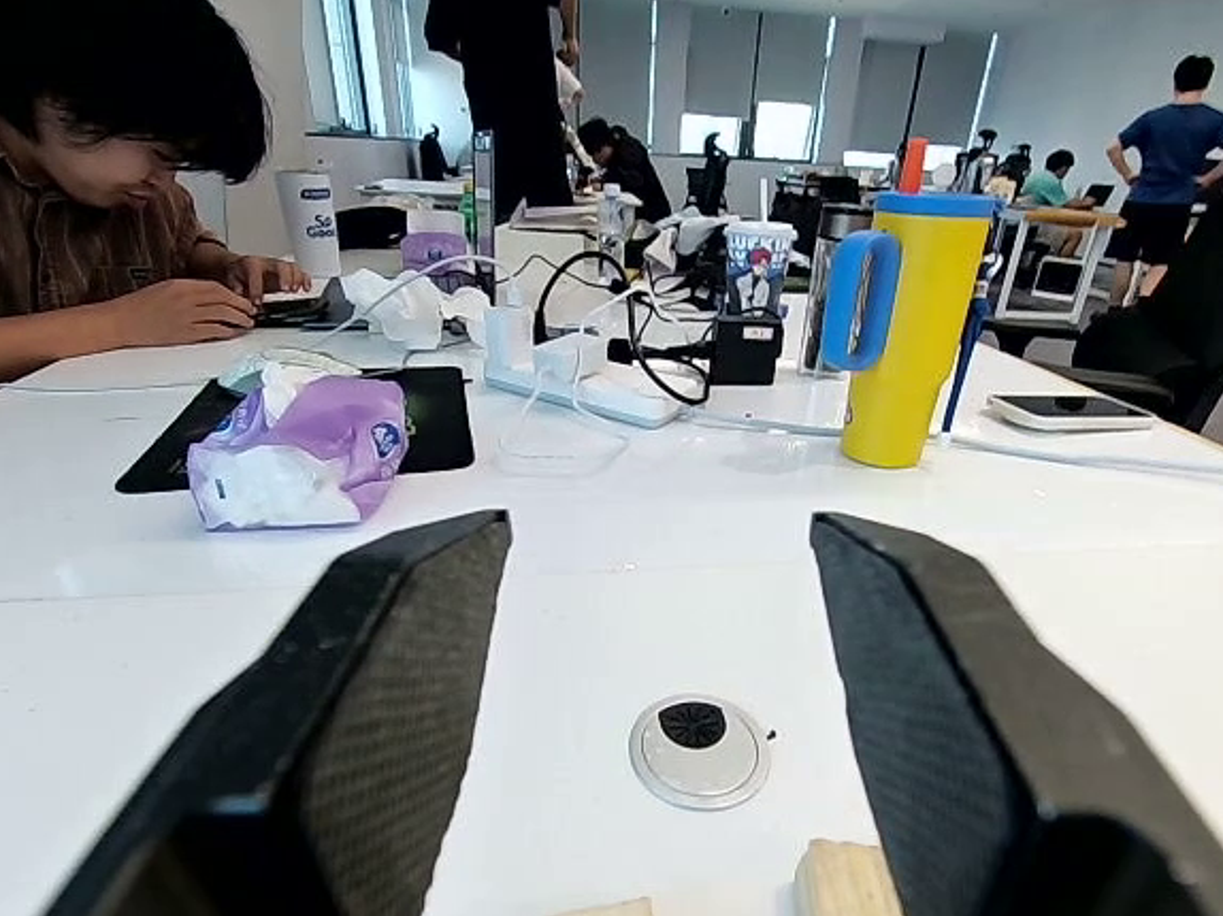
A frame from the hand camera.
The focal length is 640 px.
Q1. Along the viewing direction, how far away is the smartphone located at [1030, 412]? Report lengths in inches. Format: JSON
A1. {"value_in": 25.3}

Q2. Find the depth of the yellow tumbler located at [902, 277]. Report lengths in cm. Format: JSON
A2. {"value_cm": 48.2}

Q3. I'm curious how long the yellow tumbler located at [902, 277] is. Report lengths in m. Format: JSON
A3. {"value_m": 0.209}

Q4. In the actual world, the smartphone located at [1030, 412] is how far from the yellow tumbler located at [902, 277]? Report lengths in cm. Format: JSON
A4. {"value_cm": 26.2}

